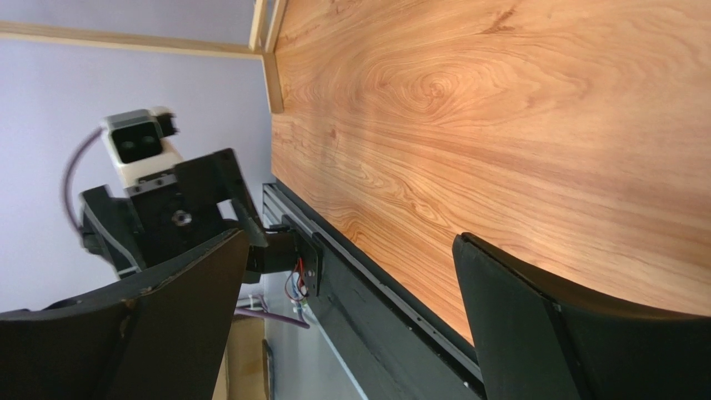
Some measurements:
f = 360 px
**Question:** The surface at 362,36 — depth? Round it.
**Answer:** 0.36 metres

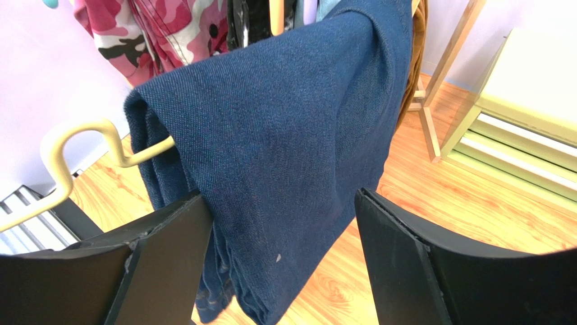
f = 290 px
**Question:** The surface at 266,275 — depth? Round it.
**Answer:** 0.17 metres

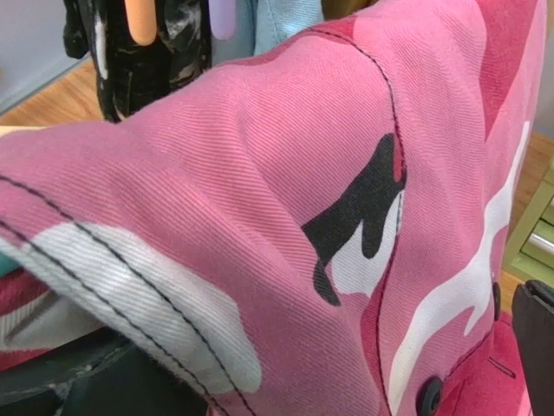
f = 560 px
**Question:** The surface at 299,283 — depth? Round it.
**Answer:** 0.12 metres

